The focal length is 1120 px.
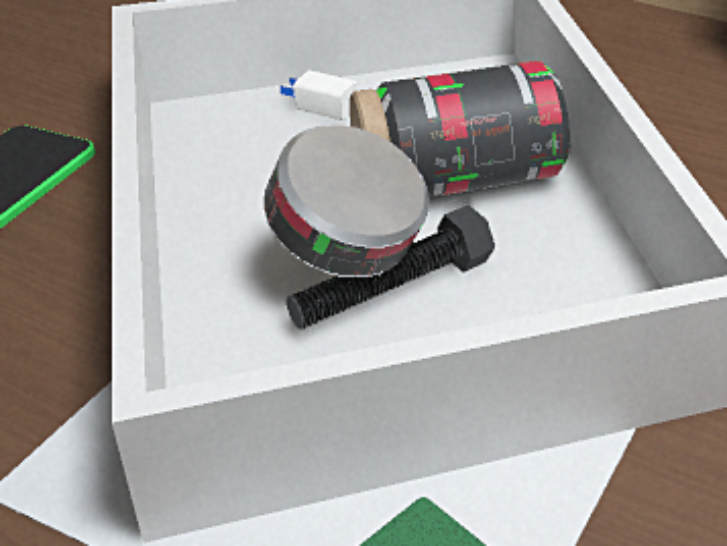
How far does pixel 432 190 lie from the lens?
68.6cm

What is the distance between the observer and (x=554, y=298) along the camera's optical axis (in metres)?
0.631

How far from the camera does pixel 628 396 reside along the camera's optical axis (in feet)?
1.773

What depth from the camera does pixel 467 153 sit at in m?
0.670

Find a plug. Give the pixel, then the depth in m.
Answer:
(322, 94), 0.787 m

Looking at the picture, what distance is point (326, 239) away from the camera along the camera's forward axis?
0.584 metres

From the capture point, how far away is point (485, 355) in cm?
50.5

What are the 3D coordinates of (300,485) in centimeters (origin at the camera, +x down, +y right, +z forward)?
(9.5, -2.7, 53.1)

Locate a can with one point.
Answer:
(345, 200)

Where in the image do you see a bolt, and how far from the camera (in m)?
(424, 257), 0.636 m

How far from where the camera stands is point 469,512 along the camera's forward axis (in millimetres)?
527

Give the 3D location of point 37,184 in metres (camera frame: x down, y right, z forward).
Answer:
(-0.058, -0.205, 0.751)

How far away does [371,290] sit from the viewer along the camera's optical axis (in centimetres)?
62.4

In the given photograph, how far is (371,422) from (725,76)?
45.8 centimetres
